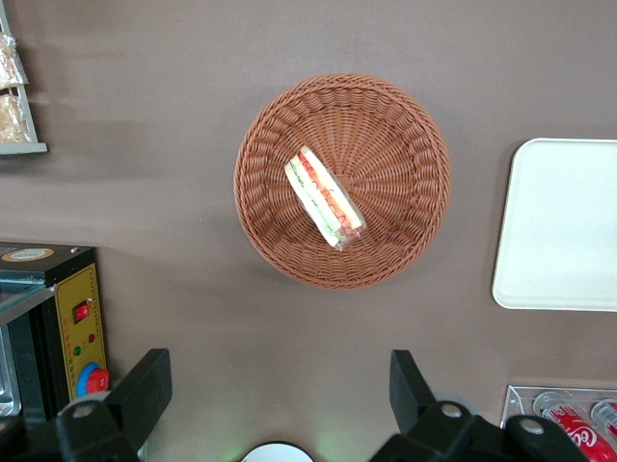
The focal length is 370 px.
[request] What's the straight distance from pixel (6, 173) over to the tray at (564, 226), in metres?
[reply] I'd say 0.852 m.
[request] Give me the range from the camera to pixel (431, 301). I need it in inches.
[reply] Estimated at 23.8 in.
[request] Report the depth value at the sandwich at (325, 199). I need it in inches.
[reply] Estimated at 18.6 in.
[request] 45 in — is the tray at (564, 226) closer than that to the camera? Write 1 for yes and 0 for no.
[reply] 1
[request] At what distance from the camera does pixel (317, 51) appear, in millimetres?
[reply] Depth: 511 mm.
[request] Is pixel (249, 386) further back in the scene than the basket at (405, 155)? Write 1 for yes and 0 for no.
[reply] 1
